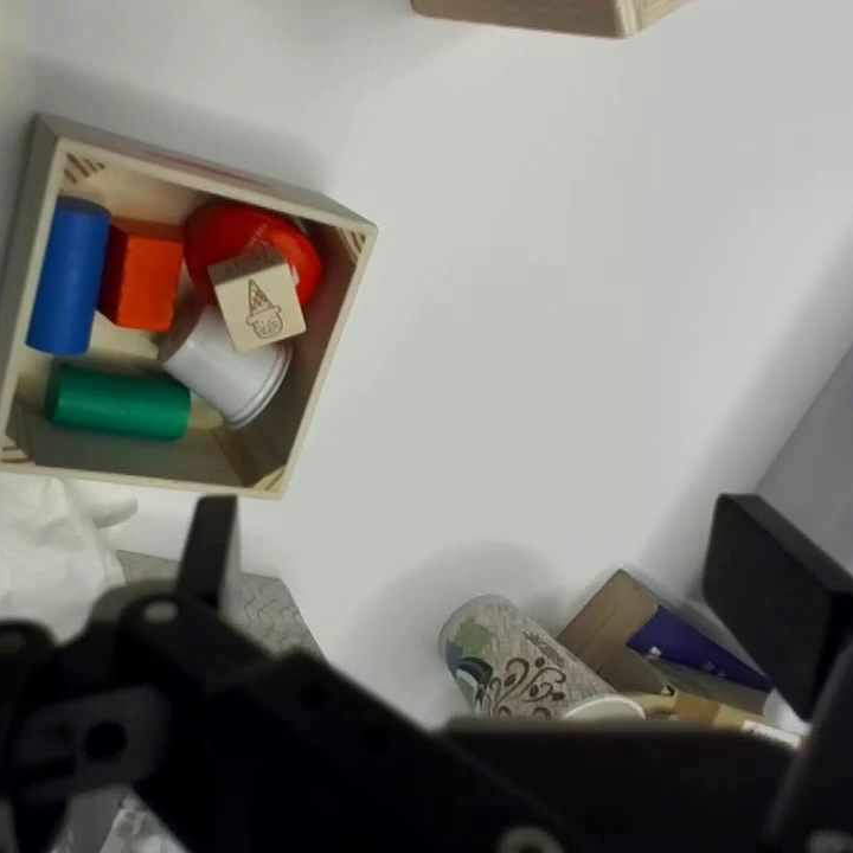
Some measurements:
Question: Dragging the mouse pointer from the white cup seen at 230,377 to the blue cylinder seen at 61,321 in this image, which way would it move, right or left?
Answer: left

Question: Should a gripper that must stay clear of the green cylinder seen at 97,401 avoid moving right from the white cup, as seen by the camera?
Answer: no

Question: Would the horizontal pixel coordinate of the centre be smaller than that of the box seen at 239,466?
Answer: no

